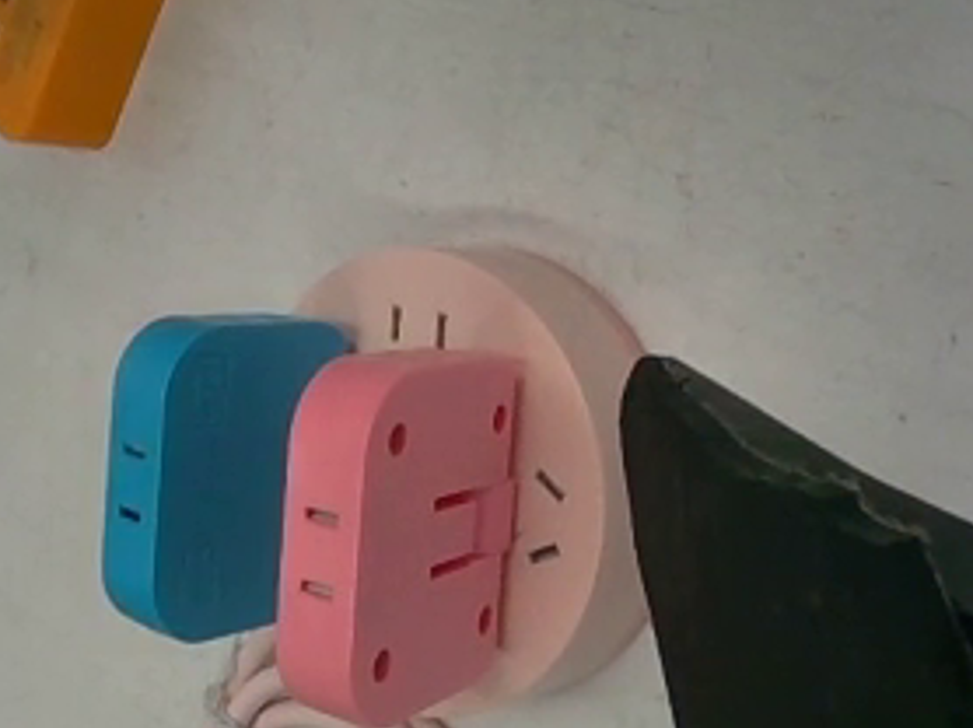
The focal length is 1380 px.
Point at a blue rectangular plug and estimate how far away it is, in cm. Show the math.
Pixel: (211, 386)
Opposite edges: (158, 630), (244, 316)
Apparent size = sqrt((244 - 158)^2 + (630 - 316)^2) = 326 px
Physical size ≈ 6.4 cm
Distance = focal length * physical size / apparent size = 1380 * 6.4 / 326 = 27.1 cm
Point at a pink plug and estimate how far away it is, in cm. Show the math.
Pixel: (397, 456)
Opposite edges: (385, 727), (410, 350)
Apparent size = sqrt((410 - 385)^2 + (727 - 350)^2) = 378 px
Physical size ≈ 6.7 cm
Distance = focal length * physical size / apparent size = 1380 * 6.7 / 378 = 24.5 cm
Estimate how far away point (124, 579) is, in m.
0.27
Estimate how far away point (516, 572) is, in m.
0.28
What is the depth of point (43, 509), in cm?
44.0
